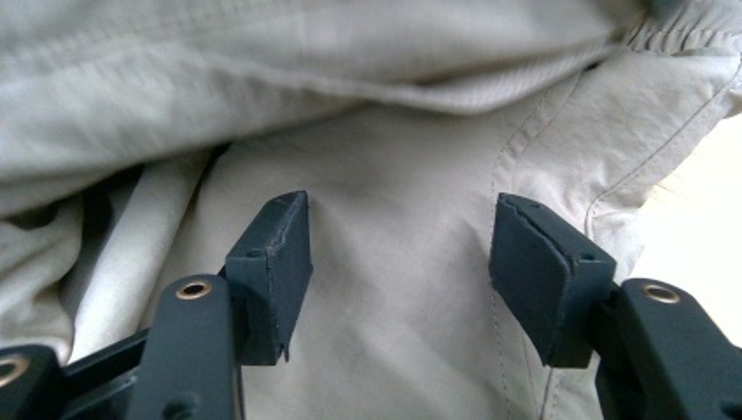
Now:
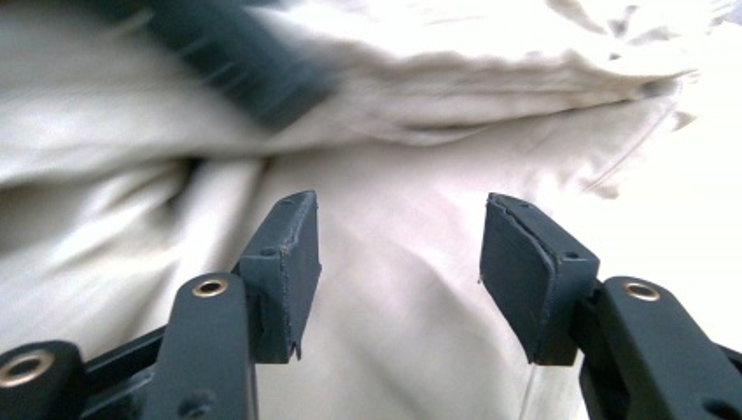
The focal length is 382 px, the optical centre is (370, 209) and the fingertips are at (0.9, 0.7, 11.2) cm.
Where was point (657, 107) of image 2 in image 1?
[699, 88]
